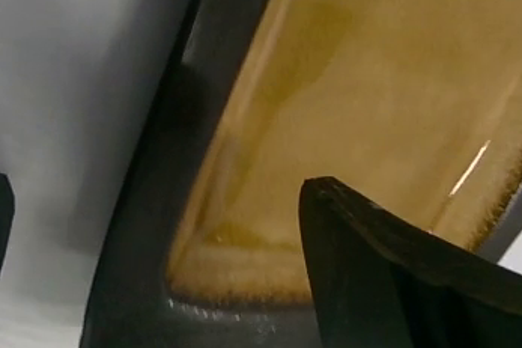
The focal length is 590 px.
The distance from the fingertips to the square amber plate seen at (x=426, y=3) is 0.106 metres.
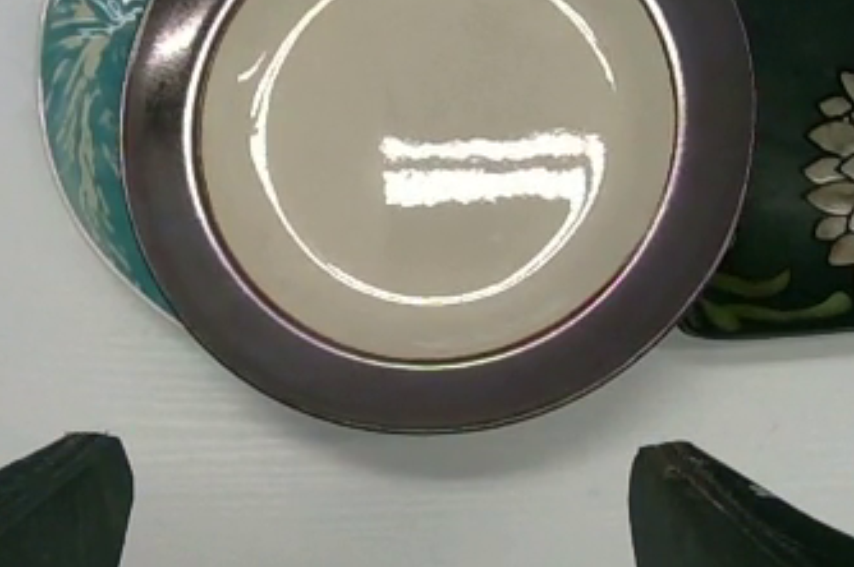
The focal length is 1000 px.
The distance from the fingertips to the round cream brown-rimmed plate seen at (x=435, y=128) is 0.238 metres.
